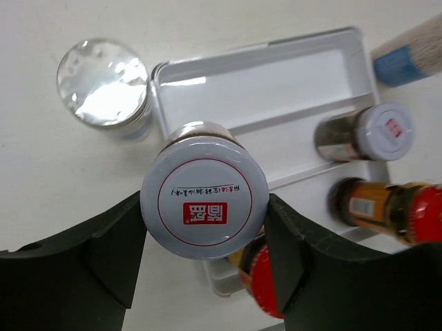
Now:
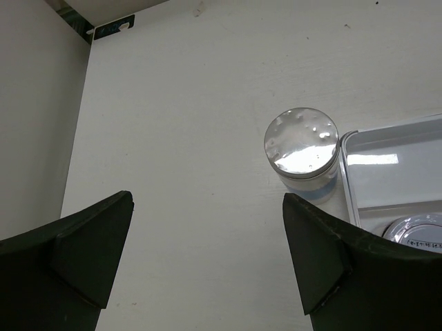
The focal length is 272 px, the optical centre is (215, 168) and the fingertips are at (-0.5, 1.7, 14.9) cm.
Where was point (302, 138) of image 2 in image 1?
[105, 80]
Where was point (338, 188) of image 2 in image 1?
[155, 124]
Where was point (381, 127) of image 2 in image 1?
[190, 59]
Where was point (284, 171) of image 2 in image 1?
[91, 123]
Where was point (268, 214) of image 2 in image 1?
[83, 160]
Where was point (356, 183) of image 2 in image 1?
[170, 116]
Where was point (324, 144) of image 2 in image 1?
[132, 86]
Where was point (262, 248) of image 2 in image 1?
[85, 198]
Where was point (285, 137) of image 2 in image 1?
[84, 78]
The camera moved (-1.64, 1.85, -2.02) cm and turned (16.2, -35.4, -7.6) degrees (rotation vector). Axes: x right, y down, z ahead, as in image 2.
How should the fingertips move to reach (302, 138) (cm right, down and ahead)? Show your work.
Match in image 1: (105, 80)
Lens distortion: small
Corrected for the turn = (105, 80) rotated by (-16.2, 35.4, 7.6) degrees = (288, 162)
Shift in y = 162 − 138 = 24 px
Pixels from centre = 162 − 168 = -6 px
Depth = (focal length × move down − pixels from centre × move ahead) ÷ shift = (272 × 1.85 − (-6) × (-2.02)) ÷ 24 = (503.2 − 12.12) ÷ 24 = 491.08 ÷ 24 = 20.5 cm
Right of the camera = (x − centre x) × depth ÷ focal length = (302 − 215) × 20.5 ÷ 272 = 6.6 cm
Down from the camera = (y − centre y) × depth ÷ focal length = (138 − 168) × 20.5 ÷ 272 = -2.3 cm
From the fingertips = (right, down, depth) − fingertips = (6.6, -2.3, 20.5) − (-0.5, 1.7, 14.9) = (7.1, -4.0, 5.6) cm
Between the fingers? no
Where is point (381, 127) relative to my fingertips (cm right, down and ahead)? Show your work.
Match in image 1: (190, 59)
Lens distortion: small
Corrected for the turn = (190, 59) rotated by (-16.2, 35.4, 7.6) degrees = (380, 143)
Shift in y = 143 − 127 = 16 px
Pixels from centre = 143 − 168 = -25 px
Depth = (focal length × move down − pixels from centre × move ahead) ÷ shift = (272 × 1.85 − (-25) × (-2.02)) ÷ 16 = (503.2 − 50.5) ÷ 16 = 452.7 ÷ 16 = 28.3 cm
Right of the camera ≈ 17.5 cm
Down from the camera ≈ -4.2 cm
From the fingertips = (right, down, depth) − fingertips = (17.5, -4.2, 28.3) − (-0.5, 1.7, 14.9) = (18.0, -5.9, 13.4) cm
Between the fingers? no
